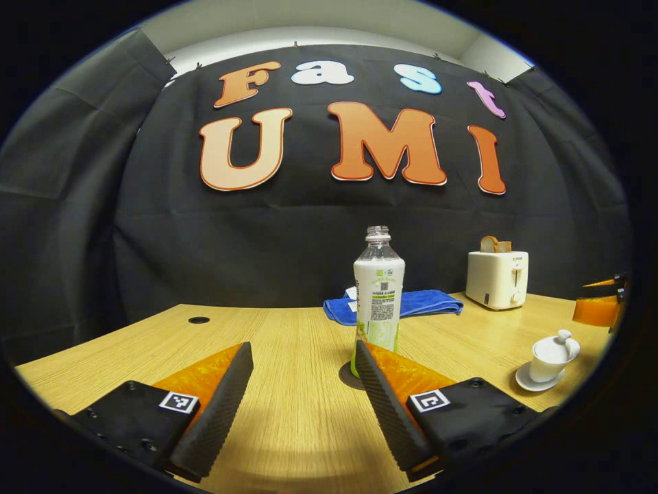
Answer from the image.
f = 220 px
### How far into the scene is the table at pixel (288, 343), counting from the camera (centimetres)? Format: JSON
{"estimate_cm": 37.6}

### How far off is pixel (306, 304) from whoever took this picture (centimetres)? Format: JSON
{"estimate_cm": 64.5}

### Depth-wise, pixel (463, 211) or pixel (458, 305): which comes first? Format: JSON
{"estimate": "pixel (458, 305)"}

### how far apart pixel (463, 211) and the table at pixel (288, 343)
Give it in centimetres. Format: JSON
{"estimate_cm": 70.2}

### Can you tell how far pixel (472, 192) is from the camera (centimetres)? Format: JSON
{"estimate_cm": 64.3}

